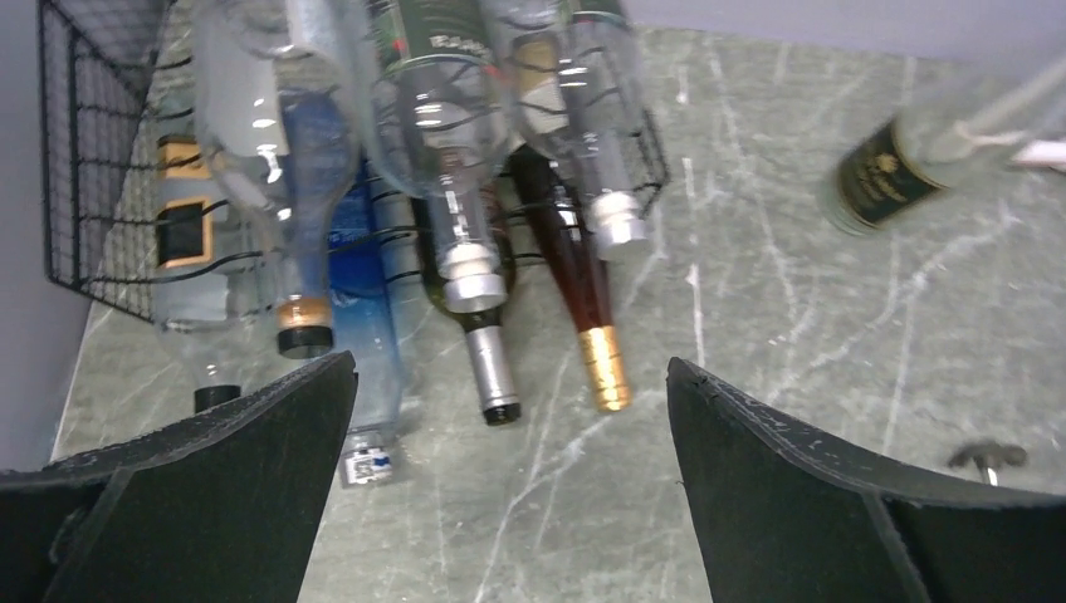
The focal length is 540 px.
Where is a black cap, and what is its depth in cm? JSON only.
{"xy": [304, 342], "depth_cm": 27.7}
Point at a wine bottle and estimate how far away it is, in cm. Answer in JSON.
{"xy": [490, 369], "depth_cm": 38.7}
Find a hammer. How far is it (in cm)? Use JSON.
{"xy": [993, 455], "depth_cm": 47.1}
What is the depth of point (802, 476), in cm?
7.4
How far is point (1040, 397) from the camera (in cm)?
50.6
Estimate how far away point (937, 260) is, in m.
0.536
